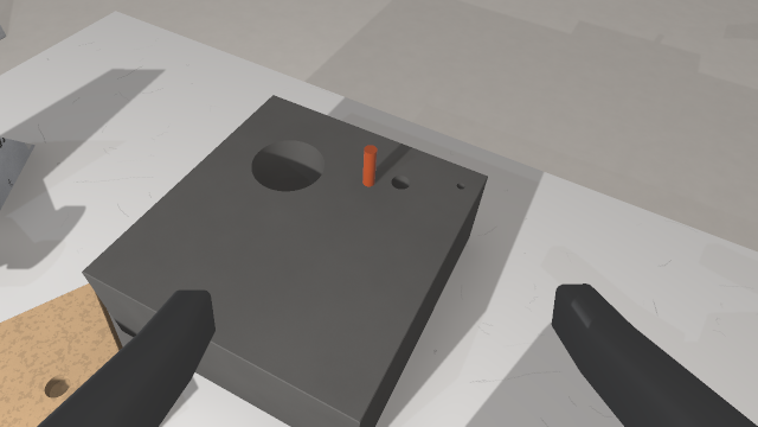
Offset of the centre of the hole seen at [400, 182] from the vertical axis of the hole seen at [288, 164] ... 76mm
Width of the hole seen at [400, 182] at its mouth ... 13mm
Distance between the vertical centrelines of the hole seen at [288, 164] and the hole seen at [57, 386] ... 178mm
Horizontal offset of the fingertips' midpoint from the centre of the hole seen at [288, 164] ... 187mm
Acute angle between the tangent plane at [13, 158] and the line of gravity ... 0 degrees
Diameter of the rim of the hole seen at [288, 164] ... 48mm
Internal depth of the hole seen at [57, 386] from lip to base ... 7mm
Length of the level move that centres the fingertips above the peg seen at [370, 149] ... 166mm
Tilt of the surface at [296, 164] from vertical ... 0 degrees
